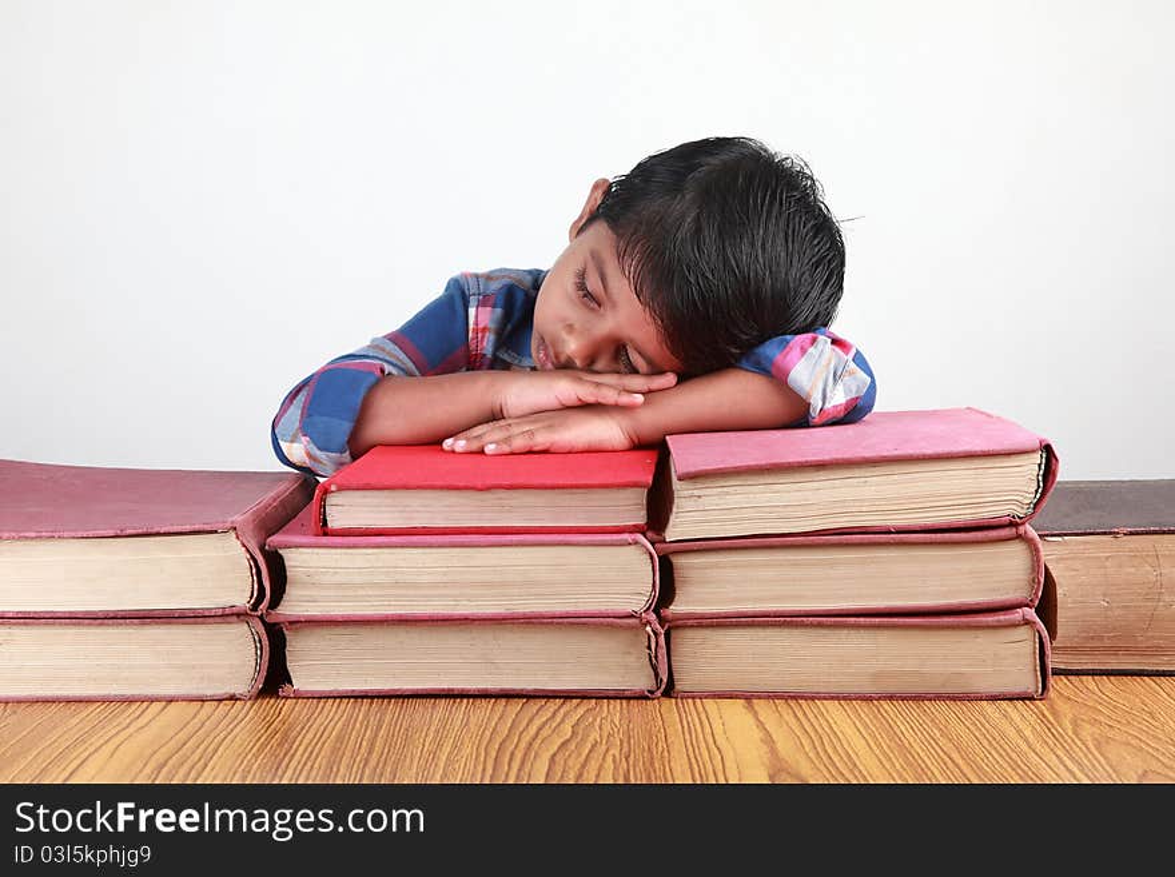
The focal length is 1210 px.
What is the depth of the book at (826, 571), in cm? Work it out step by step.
Edges: (660, 586), (1043, 566)
Physical size ≈ 30.9 cm
Size in the image = √((1043 − 660)² + (586 − 566)²) = 384 px
Depth = focal length × physical size / size in the image = 1210 × 30.9 / 384 = 97.4 cm
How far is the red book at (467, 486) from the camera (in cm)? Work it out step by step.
Edges: (317, 488), (651, 488)
Physical size ≈ 27.1 cm
Size in the image = 651 − 317 = 334 px
Depth = focal length × physical size / size in the image = 1210 × 27.1 / 334 = 98.2 cm
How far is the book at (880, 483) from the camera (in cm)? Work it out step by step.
Edges: (662, 485), (1059, 465)
Physical size ≈ 31.6 cm
Size in the image = √((1059 − 662)² + (485 − 465)²) = 398 px
Depth = focal length × physical size / size in the image = 1210 × 31.6 / 398 = 96.1 cm
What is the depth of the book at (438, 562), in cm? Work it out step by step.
Edges: (277, 557), (659, 559)
Physical size ≈ 30.5 cm
Size in the image = √((659 − 277)² + (559 − 557)²) = 382 px
Depth = focal length × physical size / size in the image = 1210 × 30.5 / 382 = 96.6 cm
